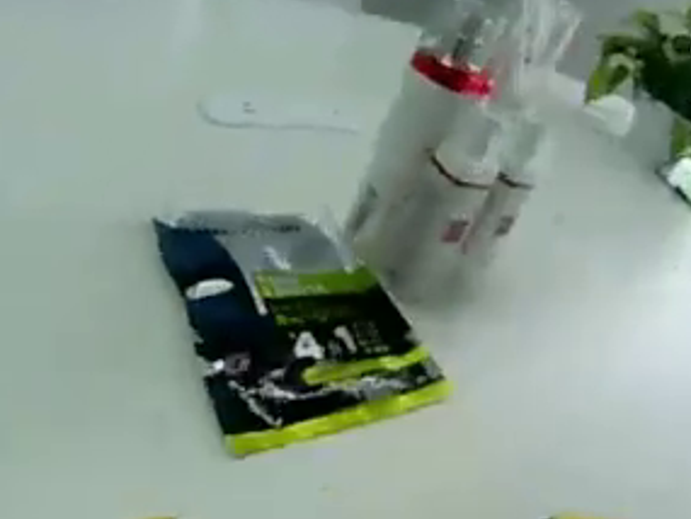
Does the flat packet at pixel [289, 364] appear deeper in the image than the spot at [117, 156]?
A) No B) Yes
A) No
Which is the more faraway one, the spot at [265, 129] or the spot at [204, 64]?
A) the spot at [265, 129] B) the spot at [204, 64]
B) the spot at [204, 64]
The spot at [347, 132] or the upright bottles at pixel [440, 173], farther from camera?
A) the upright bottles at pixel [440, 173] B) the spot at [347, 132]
B) the spot at [347, 132]
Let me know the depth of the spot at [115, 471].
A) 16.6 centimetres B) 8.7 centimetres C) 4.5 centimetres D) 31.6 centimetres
A) 16.6 centimetres
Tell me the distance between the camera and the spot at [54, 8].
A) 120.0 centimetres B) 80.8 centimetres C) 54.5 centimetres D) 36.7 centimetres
C) 54.5 centimetres
